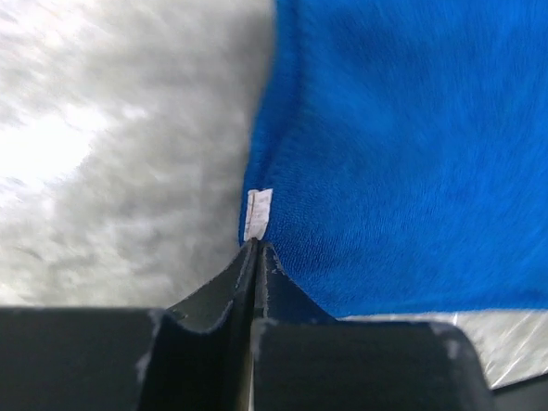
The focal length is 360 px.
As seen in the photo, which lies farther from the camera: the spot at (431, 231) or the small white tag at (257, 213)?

spot at (431, 231)

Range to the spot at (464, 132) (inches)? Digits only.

6.2

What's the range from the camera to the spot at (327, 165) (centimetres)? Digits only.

14.6

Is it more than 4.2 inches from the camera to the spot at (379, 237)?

yes

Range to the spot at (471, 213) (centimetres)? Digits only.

17.9

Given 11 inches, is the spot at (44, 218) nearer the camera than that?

yes

